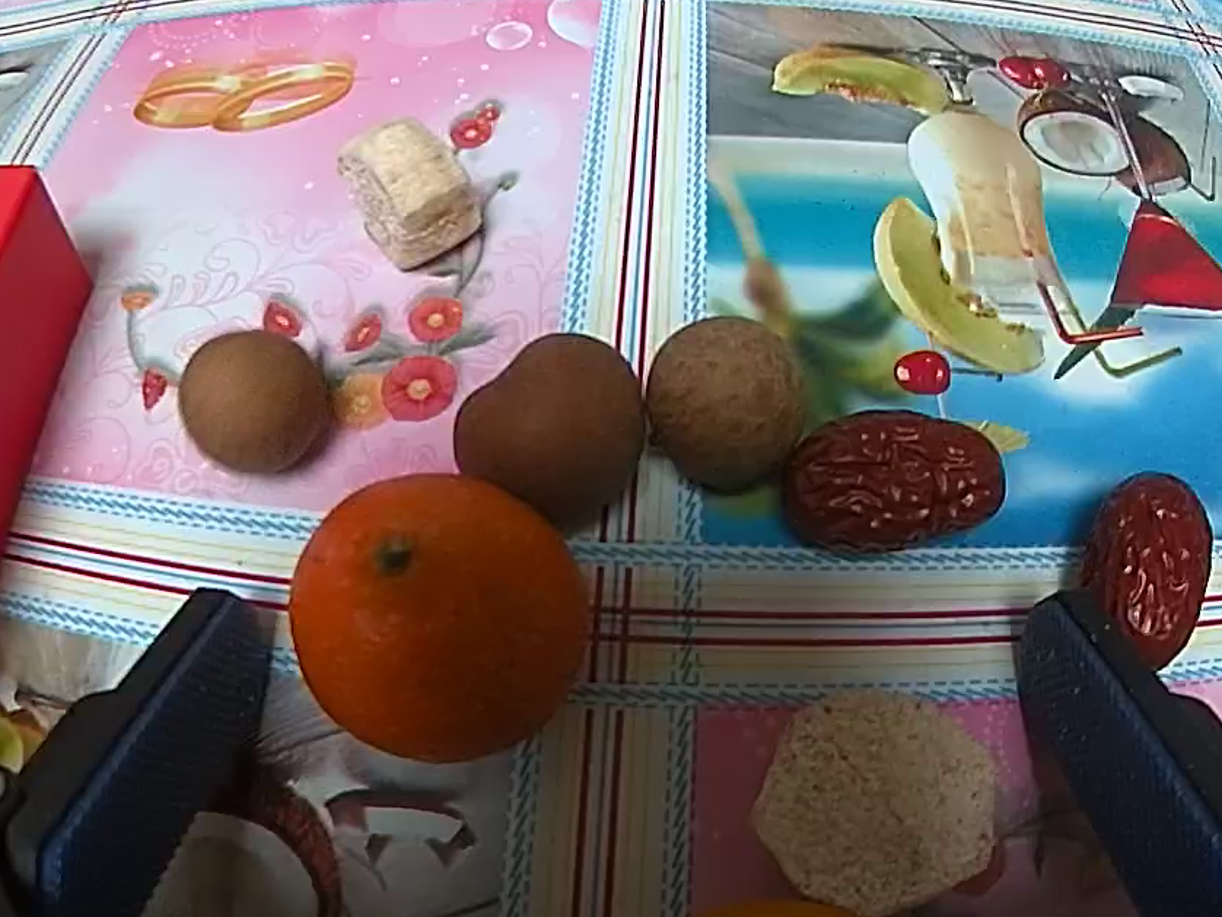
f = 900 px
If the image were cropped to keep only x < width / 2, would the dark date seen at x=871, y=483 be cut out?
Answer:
Yes.
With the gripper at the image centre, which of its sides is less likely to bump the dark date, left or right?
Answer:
Left.
